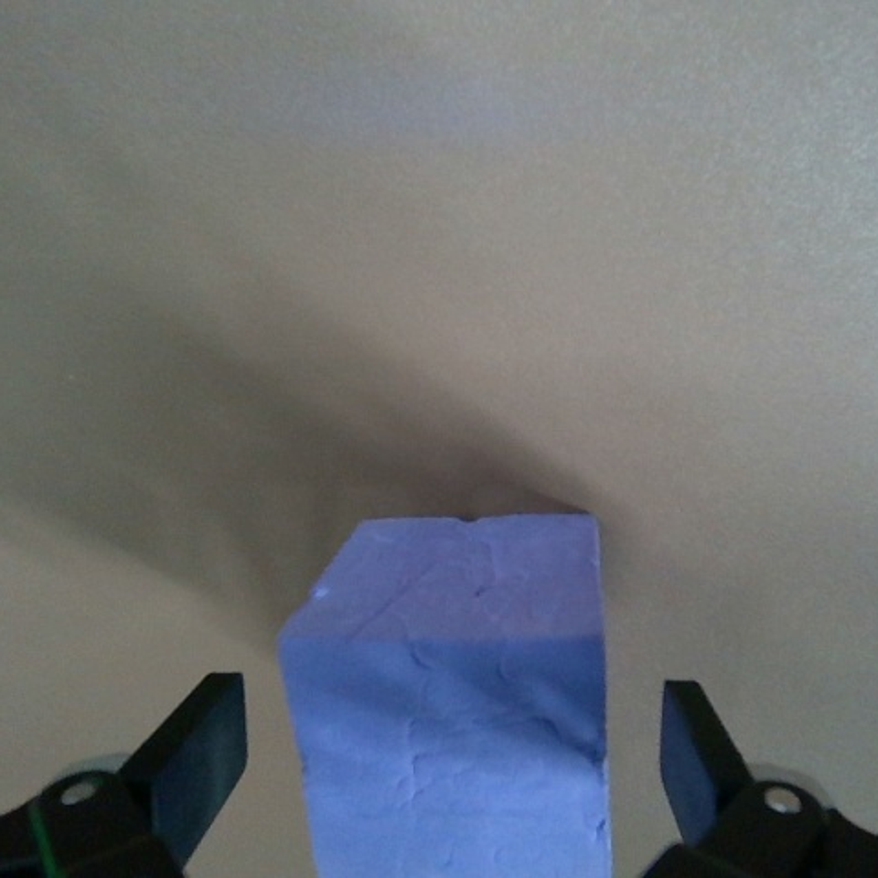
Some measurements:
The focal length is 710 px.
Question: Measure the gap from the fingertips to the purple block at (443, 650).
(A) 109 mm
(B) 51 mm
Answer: (B) 51 mm

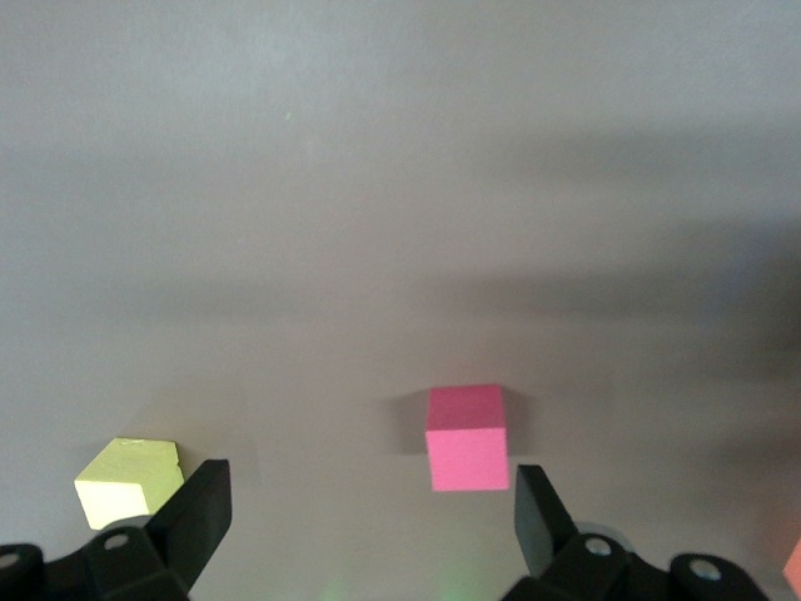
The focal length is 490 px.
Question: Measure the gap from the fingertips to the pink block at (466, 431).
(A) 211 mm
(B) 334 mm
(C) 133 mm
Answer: (A) 211 mm

